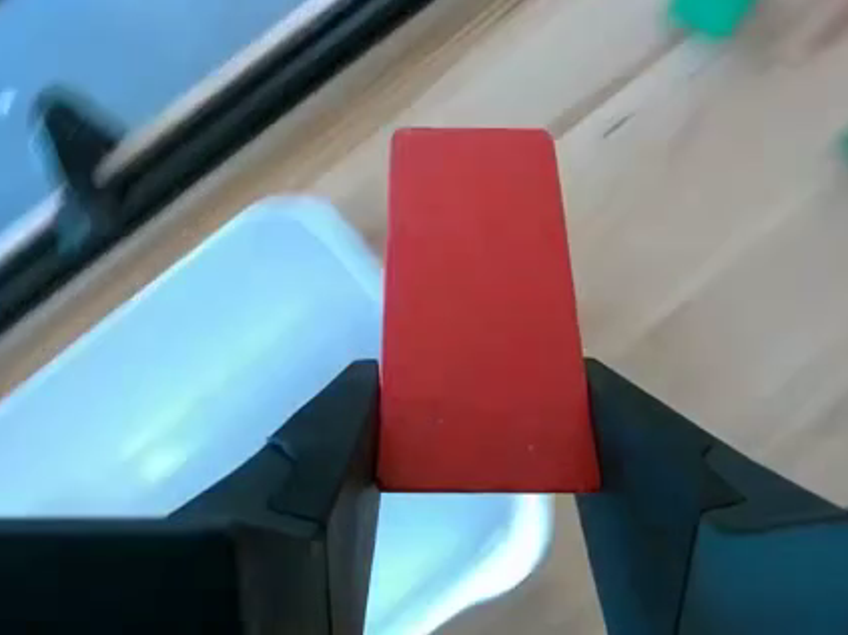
[request] What is the depth value of the red block?
A: 2.8 cm
B: 5.2 cm
C: 1.5 cm
D: 9.7 cm
[reply] D
[request] What does the red block measure across?
A: 5.6 cm
B: 2.8 cm
[reply] B
[request] Say the depth of the white bin.
A: 27.9 cm
B: 60.0 cm
[reply] A
